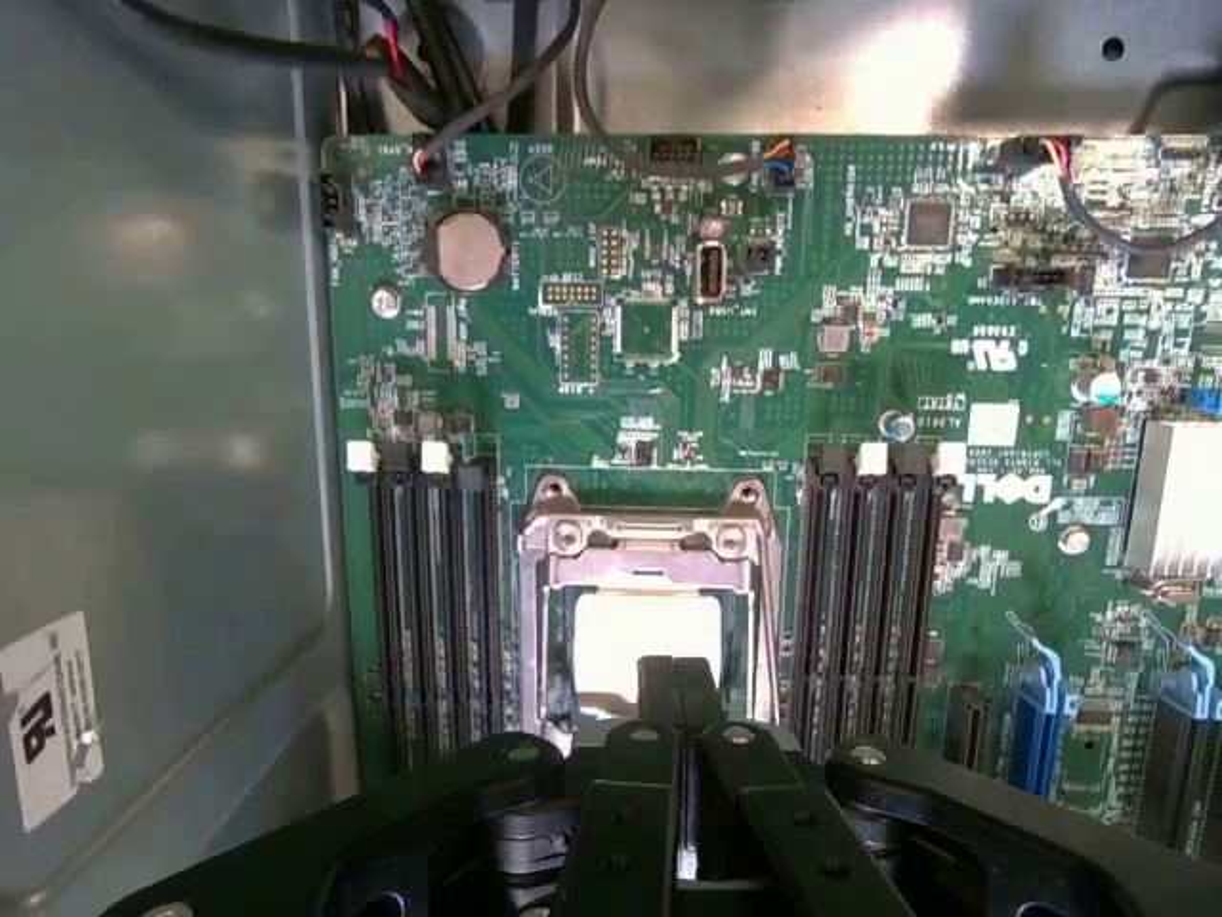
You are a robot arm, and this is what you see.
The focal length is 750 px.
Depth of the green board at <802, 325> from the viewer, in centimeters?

About 20cm

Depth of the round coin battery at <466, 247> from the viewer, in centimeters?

About 20cm

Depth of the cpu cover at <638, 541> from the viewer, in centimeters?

About 21cm

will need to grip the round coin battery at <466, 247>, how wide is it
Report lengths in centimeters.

About 2cm

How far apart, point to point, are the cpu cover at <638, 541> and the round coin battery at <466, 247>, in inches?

About 4in

